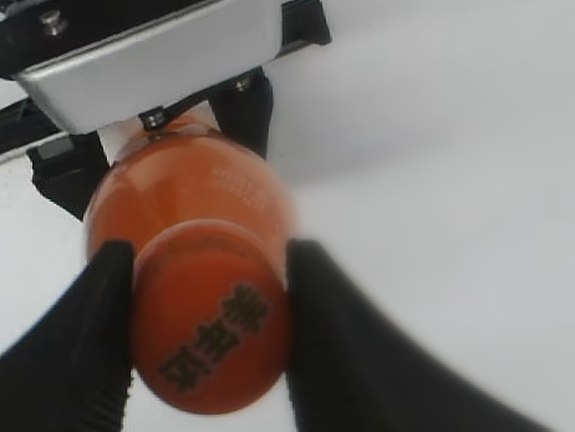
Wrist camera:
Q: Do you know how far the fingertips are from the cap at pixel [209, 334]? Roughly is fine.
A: Around 0.02 metres
